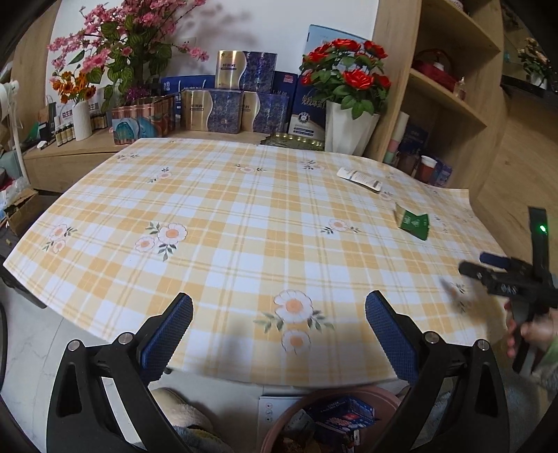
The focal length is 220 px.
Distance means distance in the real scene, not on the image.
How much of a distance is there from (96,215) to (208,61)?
0.85m

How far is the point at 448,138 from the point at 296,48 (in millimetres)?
764

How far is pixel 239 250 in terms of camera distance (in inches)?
9.85

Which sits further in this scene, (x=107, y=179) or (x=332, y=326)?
(x=107, y=179)

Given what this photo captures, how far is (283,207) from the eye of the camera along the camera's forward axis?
335 mm

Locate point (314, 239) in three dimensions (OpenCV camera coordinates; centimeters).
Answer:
(5.0, 1.1, 28.8)

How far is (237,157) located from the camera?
18.34 inches

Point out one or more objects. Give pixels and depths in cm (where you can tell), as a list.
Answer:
- blue box [344, 416]
- checked tablecloth [244, 216]: 30.1 cm

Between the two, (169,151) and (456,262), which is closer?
(456,262)

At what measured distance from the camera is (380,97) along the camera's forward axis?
46.5cm

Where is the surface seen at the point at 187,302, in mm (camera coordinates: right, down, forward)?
(-48, 38, 103)

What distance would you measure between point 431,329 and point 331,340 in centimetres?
14.1

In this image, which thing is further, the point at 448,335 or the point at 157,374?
the point at 448,335

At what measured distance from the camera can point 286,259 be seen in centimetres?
25.1

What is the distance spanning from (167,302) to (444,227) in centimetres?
55.1

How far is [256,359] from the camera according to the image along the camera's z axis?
15.6cm

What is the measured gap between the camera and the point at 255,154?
0.50m

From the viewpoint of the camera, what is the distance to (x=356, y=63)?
1.351 feet
